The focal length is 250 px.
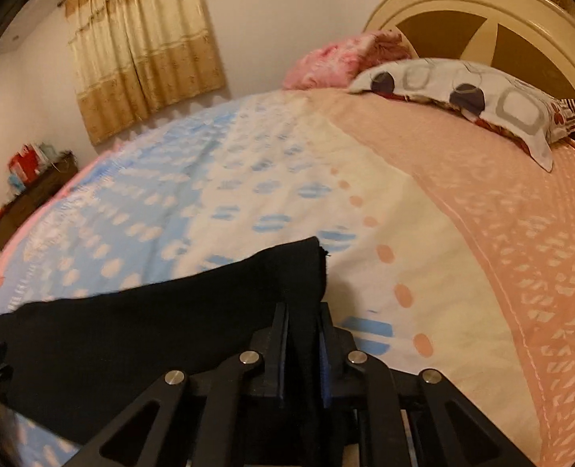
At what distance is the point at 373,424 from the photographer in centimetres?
4.2

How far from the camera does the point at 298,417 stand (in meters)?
0.08

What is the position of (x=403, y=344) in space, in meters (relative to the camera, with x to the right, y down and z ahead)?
(0.065, 0.062, 0.116)

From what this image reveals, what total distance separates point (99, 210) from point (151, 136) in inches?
29.49

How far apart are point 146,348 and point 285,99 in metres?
0.80

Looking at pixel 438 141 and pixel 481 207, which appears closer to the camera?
pixel 481 207

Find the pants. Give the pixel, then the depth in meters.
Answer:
[157, 322], 0.139 meters

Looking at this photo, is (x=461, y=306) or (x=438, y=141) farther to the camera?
(x=438, y=141)

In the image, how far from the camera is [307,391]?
88 mm

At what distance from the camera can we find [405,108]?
17.26 inches

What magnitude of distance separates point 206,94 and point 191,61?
1.189 feet

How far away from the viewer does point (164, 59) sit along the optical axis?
1.55 m

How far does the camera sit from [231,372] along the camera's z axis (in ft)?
0.21

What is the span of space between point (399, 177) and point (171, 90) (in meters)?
2.28

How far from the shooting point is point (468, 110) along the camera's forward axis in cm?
33.1

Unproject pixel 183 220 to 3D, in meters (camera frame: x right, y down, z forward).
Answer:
(-0.113, -0.015, 0.250)

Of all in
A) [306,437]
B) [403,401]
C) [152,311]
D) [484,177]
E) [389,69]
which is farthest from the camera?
[389,69]

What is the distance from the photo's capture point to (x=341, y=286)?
0.15m
